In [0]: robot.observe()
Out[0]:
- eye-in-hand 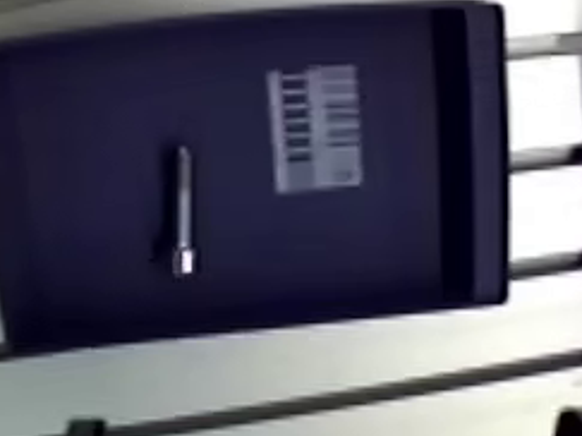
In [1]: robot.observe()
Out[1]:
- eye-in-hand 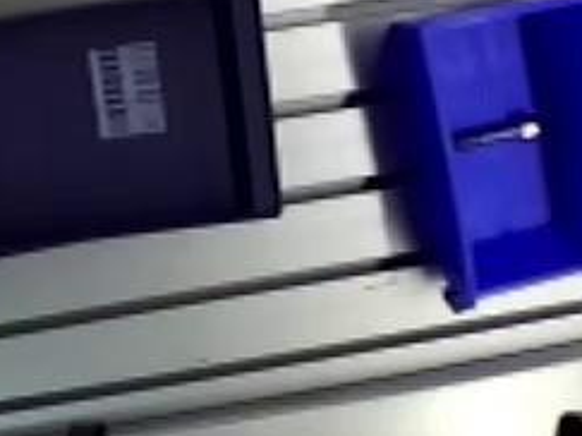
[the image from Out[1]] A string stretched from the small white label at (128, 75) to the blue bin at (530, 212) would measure 24.9 centimeters.
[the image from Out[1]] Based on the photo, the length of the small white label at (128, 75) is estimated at 5.1 centimeters.
